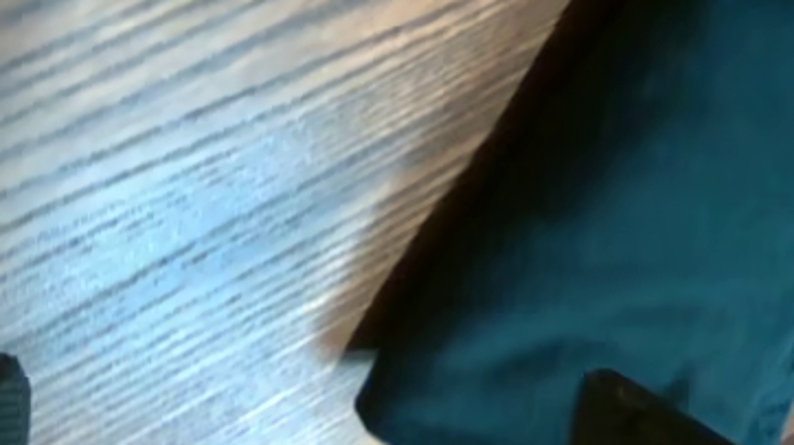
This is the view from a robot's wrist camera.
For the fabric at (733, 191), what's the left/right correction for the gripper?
Right 0.097 m.

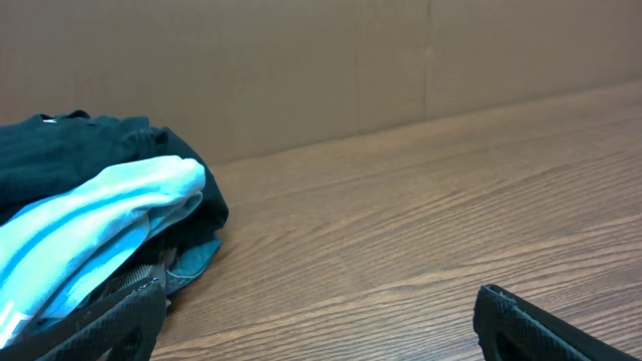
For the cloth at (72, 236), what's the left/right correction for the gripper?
Left 0.180 m.

